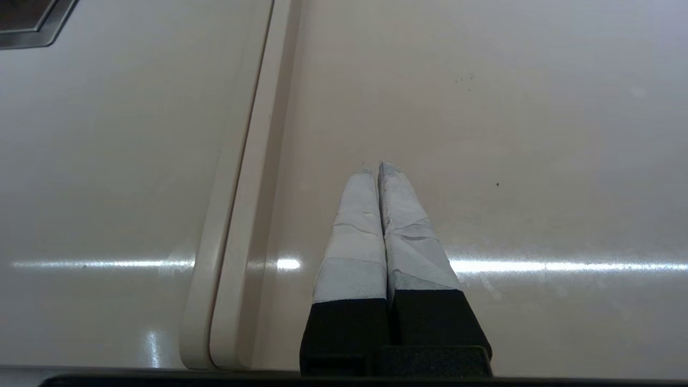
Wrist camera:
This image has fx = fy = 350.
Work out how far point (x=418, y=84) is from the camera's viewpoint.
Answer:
I'd estimate 25.7 centimetres.
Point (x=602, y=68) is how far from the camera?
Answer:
Estimated at 24.6 centimetres.
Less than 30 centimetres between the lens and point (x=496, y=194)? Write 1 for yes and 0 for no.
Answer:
1
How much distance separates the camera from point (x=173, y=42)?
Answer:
It's about 30.7 centimetres away.
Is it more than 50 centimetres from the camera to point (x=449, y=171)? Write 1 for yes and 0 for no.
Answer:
0
